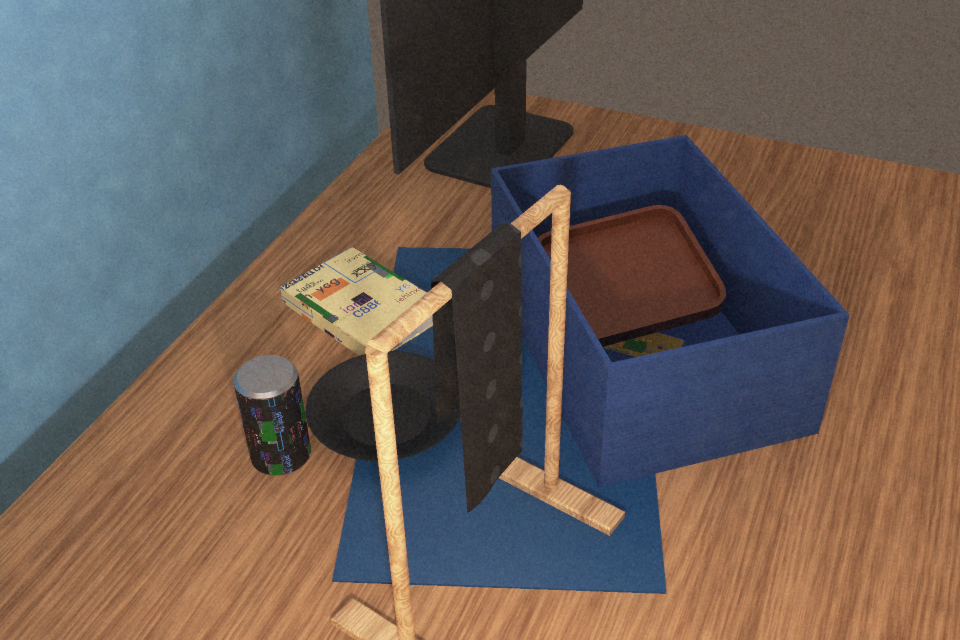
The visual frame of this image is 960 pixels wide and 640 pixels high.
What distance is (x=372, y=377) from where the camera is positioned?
737 millimetres

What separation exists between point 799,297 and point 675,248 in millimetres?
190

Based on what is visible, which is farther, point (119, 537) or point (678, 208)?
point (678, 208)

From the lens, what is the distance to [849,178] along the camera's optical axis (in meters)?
1.581

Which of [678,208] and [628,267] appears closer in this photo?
[628,267]

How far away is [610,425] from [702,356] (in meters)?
0.114

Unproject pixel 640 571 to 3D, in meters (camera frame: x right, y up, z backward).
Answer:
(0.157, -0.245, -1.034)

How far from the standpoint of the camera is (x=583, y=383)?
43.23 inches

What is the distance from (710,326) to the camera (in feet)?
4.310

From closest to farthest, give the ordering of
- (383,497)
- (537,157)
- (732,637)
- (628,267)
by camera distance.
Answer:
1. (383,497)
2. (732,637)
3. (628,267)
4. (537,157)

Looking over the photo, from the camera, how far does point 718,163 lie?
162.0 cm

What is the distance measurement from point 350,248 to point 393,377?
0.248 m

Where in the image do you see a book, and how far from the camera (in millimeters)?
[353,299], 1332 millimeters

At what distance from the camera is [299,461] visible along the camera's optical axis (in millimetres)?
1139

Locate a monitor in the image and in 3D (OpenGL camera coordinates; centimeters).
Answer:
[461,71], at (-2.6, 34.3, -146.3)

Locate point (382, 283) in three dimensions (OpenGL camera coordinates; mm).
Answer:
(-125, 47, -1357)

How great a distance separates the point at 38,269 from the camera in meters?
1.258

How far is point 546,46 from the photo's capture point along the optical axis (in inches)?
154.06

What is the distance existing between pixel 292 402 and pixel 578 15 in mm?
3336
